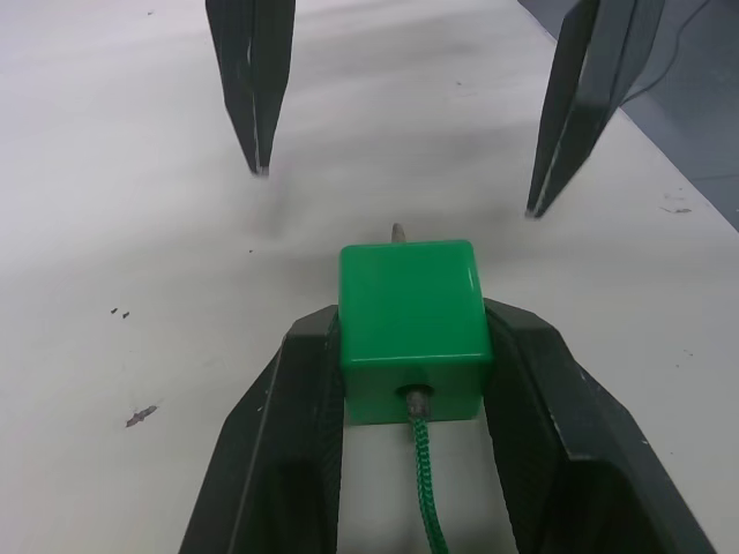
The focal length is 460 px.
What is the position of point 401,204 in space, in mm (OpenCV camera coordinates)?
(10, -23, 146)

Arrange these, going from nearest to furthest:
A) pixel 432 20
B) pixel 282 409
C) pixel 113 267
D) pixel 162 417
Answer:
1. pixel 282 409
2. pixel 162 417
3. pixel 113 267
4. pixel 432 20

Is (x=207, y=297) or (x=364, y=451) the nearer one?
(x=364, y=451)

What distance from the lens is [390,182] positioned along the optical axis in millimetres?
153

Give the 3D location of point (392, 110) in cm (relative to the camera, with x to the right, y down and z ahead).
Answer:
(0.8, -6.6, 18.2)

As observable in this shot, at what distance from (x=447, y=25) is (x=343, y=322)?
19.5cm

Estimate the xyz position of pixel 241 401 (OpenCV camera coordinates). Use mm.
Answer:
(-20, 19, 69)

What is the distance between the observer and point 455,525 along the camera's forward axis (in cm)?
8.7

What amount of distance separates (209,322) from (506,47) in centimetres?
17.7

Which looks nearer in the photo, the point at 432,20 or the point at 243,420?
the point at 243,420

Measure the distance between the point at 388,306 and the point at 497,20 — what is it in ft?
0.65

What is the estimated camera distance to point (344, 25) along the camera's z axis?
0.765ft

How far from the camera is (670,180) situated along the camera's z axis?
0.475 ft

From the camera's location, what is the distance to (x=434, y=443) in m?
0.10

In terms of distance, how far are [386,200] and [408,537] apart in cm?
9.6

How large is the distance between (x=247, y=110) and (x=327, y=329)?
2.45 inches

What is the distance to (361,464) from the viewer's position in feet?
0.32

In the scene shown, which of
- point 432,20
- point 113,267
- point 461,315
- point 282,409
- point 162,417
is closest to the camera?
point 282,409

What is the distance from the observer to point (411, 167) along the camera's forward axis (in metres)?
0.16

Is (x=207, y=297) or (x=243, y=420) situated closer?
(x=243, y=420)

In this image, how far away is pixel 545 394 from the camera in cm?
6.3

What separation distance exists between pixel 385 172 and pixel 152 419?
0.336 ft

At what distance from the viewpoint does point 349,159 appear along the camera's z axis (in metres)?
0.16
